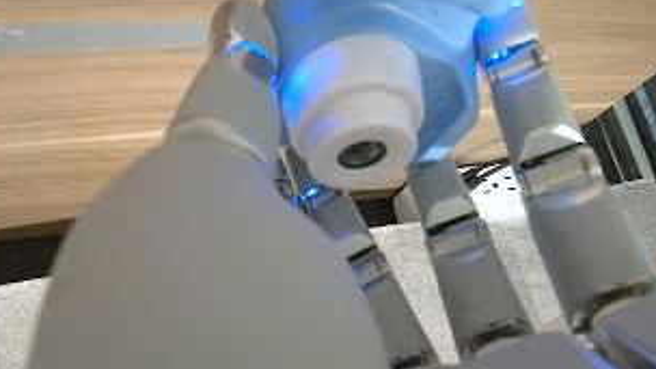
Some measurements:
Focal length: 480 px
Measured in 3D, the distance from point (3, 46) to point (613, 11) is 374 mm.
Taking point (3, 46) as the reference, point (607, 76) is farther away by 191 mm.
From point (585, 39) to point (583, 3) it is 45 mm.
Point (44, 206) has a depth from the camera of 398 mm.
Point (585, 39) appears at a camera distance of 373 mm.
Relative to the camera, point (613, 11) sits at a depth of 352 mm.
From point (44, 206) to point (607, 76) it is 489 mm.
